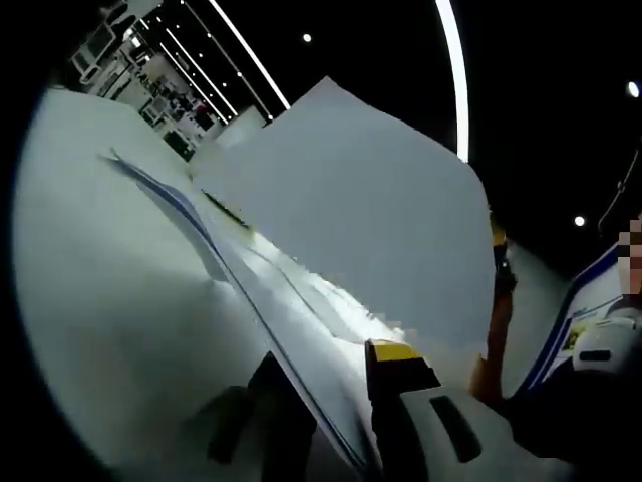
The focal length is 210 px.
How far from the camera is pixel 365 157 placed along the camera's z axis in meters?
0.170

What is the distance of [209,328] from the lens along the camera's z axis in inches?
5.27

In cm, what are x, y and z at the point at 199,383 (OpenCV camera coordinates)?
(-8.0, 8.2, 8.3)

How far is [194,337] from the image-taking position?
0.112 metres

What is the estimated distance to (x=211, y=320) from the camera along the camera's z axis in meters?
0.143

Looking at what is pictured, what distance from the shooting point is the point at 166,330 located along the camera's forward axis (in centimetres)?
9.3

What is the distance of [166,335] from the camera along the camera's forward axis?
0.296ft

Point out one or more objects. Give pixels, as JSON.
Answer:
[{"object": "table", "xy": [111, 302]}]

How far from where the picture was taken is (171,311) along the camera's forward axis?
111 millimetres

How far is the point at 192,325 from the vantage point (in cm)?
12.0
